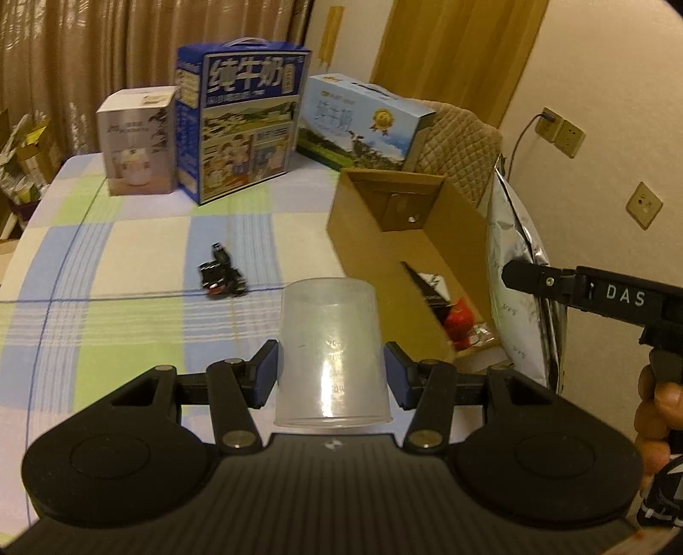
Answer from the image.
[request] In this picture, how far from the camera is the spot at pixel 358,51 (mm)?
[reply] 739 mm
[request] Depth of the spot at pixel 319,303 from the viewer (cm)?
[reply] 14.3 cm
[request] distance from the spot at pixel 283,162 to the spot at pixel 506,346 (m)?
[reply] 0.567 m
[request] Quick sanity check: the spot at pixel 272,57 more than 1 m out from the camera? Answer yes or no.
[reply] no
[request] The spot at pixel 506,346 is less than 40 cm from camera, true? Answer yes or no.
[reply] yes
